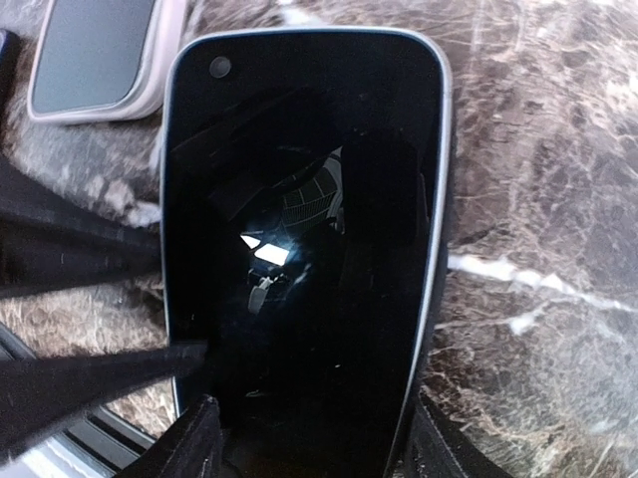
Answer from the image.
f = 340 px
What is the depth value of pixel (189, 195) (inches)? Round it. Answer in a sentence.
The camera sees pixel (189, 195) at a depth of 4 in.
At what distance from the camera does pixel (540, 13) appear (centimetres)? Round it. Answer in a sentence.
Pixel (540, 13) appears at a camera distance of 7 cm.
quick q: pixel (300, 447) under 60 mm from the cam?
No
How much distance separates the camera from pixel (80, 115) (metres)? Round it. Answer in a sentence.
The estimated depth of pixel (80, 115) from the camera is 0.09 m.
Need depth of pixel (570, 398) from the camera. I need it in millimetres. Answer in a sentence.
The estimated depth of pixel (570, 398) from the camera is 85 mm.
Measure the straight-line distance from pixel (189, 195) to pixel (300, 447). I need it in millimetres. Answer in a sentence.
Measured in 3D, the distance from pixel (189, 195) to pixel (300, 447) is 86 mm.
